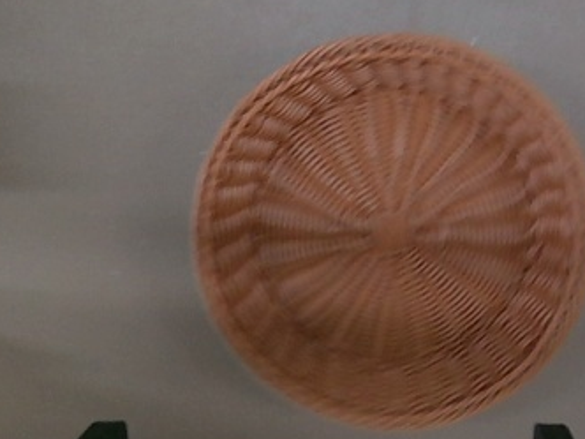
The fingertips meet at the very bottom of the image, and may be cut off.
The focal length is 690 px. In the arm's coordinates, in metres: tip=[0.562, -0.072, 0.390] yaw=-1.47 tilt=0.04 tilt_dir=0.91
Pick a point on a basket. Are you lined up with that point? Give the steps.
Basket: at (395, 212)
Where the gripper would land: (382, 213)
Gap right in the picture ~ 0.010 m
Gap up in the picture ~ 0.001 m
Picture right, in the arm's axes = (cos(yaw), sin(yaw)) = (cos(-1.47), sin(-1.47)) = (0.101, -0.995)
Picture up, in the arm's axes = (-sin(yaw), cos(yaw)) = (0.995, 0.101)
Move = gap right * picture right + gap up * picture up = 0.010 * (0.101, -0.995) + 0.001 * (0.995, 0.101) = (0.002, -0.010) m
Target = tip + move = (0.562, -0.072) + (0.002, -0.010) = (0.564, -0.082) m
Distance to move = sqrt(0.002**2 + (-0.010)**2) = 0.010 m
Lined up (within 0.02 m)? 0.010 < 0.02, so yes
